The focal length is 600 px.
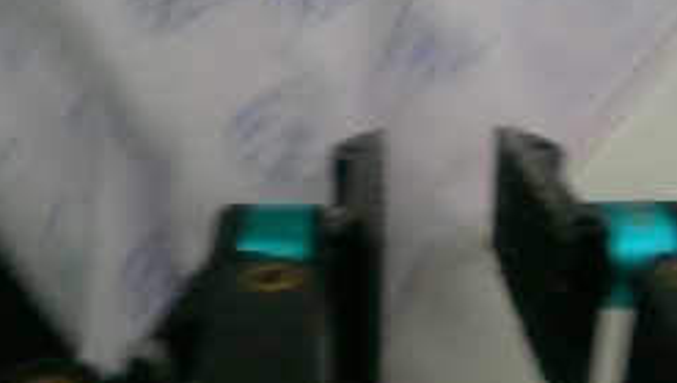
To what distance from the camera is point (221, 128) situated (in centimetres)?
16.4

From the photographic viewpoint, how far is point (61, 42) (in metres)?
0.19

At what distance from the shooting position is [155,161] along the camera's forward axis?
16.4 cm

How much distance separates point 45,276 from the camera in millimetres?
164

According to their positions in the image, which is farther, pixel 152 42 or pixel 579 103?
pixel 152 42

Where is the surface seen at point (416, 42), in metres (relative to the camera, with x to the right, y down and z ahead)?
(0.023, -0.043, 0.168)

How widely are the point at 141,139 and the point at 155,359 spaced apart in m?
0.11

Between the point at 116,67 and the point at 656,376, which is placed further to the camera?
the point at 116,67

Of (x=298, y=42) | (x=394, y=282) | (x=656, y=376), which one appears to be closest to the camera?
(x=656, y=376)

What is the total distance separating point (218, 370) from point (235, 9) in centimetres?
14.5

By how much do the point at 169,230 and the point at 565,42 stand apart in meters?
0.12

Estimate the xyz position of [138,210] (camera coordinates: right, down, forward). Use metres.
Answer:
(-0.052, 0.005, 0.162)

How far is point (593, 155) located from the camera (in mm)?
148

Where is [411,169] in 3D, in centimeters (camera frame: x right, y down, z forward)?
(1.9, -0.6, 15.3)

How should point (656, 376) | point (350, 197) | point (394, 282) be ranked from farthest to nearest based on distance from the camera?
point (394, 282) → point (350, 197) → point (656, 376)

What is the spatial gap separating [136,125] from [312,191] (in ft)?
0.18

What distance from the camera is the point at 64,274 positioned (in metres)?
0.16

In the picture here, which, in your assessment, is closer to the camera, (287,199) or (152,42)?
(287,199)

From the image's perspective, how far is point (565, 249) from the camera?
0.08 metres

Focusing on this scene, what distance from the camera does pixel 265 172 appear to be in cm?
15.7

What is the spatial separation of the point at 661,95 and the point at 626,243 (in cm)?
9.5

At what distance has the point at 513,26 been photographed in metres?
0.17
